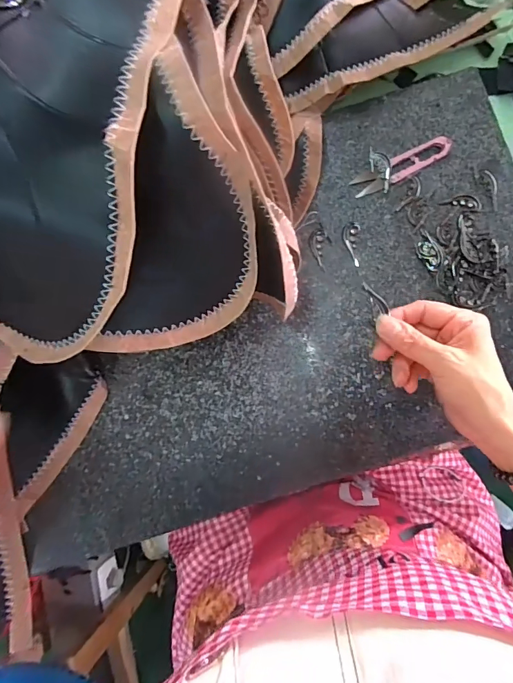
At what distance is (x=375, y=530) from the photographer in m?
0.402

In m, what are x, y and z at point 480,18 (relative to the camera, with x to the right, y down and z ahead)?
(0.221, -0.319, 0.344)

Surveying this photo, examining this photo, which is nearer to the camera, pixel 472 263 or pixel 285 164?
pixel 285 164

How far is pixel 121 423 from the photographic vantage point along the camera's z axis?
0.408 metres

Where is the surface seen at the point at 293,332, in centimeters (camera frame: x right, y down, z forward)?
(3.9, -1.0, 38.0)

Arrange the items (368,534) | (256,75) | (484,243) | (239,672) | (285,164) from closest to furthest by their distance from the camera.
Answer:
(239,672), (256,75), (285,164), (484,243), (368,534)

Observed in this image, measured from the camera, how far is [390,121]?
1.218 feet

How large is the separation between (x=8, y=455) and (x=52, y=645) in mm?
743

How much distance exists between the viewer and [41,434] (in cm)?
40.9

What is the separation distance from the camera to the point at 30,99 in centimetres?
23.3

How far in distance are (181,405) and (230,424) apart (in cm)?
5.0

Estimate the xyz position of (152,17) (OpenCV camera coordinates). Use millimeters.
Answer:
(-58, -189, 234)

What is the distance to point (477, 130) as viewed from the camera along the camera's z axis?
13.92 inches

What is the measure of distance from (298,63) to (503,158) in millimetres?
214

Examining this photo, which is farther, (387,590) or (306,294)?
(306,294)

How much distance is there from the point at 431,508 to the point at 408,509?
2.6cm

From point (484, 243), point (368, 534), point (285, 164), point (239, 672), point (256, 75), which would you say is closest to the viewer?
point (239, 672)

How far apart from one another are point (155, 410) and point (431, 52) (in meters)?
0.433

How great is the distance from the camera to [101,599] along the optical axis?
37.01 inches

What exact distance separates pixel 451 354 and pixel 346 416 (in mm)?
126

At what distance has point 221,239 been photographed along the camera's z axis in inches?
10.83

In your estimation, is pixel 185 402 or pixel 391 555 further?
pixel 185 402

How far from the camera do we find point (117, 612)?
2.991ft
